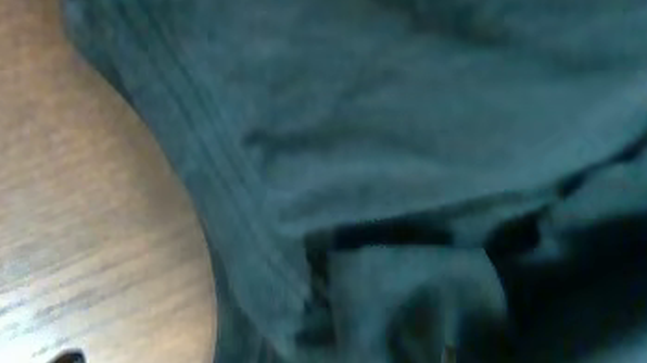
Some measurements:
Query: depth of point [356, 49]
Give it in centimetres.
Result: About 17.4 centimetres.
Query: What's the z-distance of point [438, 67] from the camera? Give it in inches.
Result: About 7.2 inches.
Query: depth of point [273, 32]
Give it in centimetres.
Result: About 16.6 centimetres.
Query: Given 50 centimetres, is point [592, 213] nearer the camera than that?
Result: Yes.
